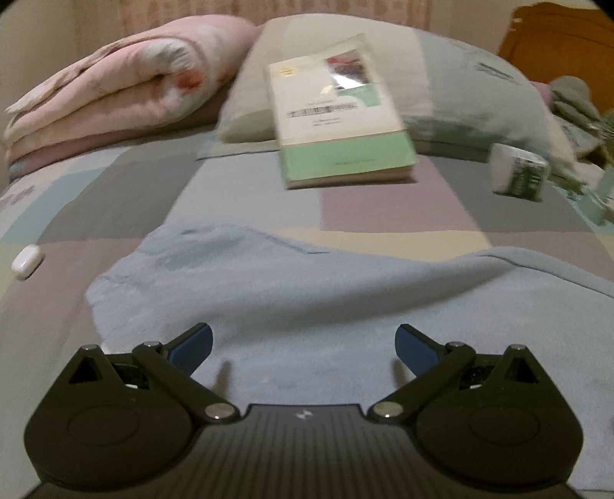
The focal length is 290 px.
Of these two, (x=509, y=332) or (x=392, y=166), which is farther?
(x=392, y=166)

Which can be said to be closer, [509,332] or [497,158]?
[509,332]

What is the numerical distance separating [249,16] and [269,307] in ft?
6.87

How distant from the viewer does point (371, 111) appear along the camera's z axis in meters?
0.34

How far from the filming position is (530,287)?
0.660 feet

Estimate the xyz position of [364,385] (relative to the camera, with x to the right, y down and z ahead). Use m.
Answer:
(0.038, 0.078, 0.161)

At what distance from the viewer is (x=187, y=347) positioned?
0.11 metres

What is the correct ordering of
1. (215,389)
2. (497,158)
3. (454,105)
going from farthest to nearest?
(454,105)
(497,158)
(215,389)

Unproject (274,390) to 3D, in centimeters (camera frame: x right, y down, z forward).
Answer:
(-1.7, 8.1, 16.0)

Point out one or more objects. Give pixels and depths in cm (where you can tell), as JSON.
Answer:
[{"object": "blue garment", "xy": [307, 292]}, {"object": "patchwork bed", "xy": [384, 211], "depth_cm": 29.2}]

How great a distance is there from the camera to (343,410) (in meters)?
0.06

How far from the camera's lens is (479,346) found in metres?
0.17

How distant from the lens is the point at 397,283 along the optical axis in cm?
20.6

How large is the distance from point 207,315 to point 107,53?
2.112ft

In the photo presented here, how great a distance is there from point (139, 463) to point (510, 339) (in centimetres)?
23.2

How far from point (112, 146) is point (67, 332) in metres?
0.57

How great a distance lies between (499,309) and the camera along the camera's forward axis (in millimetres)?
189

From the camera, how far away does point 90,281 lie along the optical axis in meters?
0.23
